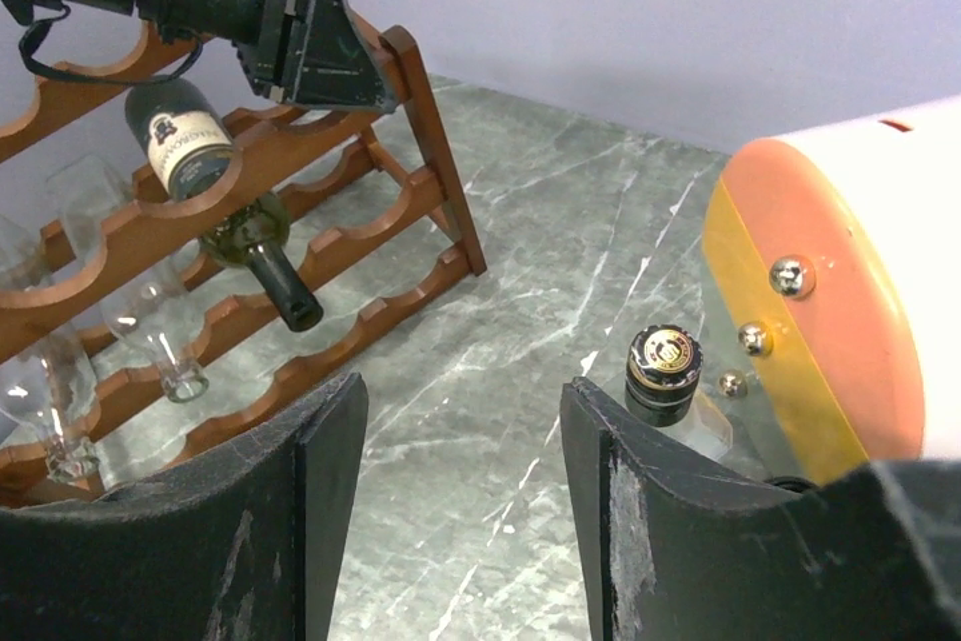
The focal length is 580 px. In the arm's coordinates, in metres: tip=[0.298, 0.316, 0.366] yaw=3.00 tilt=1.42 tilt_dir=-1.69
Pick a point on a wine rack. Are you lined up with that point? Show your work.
Wine rack: pixel (6, 319)
Going straight down, the gripper lands at: (560, 579)
Error right in the image ≈ -0.302 m
Error up in the image ≈ 0.115 m
Image right, in the arm's axes = (cos(yaw), sin(yaw)) = (cos(3.00), sin(3.00)) = (-0.990, 0.141)
Image up, in the arm's axes = (-sin(yaw), cos(yaw)) = (-0.141, -0.990)
Move = error right · image right + error up · image up = -0.302 · (-0.990, 0.141) + 0.115 · (-0.141, -0.990) = (0.283, -0.156) m
Target = tip + move = (0.298, 0.316) + (0.283, -0.156) = (0.581, 0.160) m
Length of the move = √(0.283² + (-0.156)²) = 0.323 m
Lined up (within 0.02 m)? 0.323 ≥ 0.02, so no
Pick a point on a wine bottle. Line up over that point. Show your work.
Wine bottle: pixel (174, 123)
Going straight down, the gripper lands at: (560, 579)
Error right in the image ≈ -0.279 m
Error up in the image ≈ 0.321 m
Image right, in the arm's axes = (cos(yaw), sin(yaw)) = (cos(3.00), sin(3.00)) = (-0.990, 0.141)
Image up, in the arm's axes = (-sin(yaw), cos(yaw)) = (-0.141, -0.990)
Move = error right · image right + error up · image up = -0.279 · (-0.990, 0.141) + 0.321 · (-0.141, -0.990) = (0.231, -0.357) m
Target = tip + move = (0.298, 0.316) + (0.231, -0.357) = (0.529, -0.041) m
Length of the move = √(0.231² + (-0.357)²) = 0.425 m
Lined up before moving (within 0.02 m)? 0.425 ≥ 0.02, so no
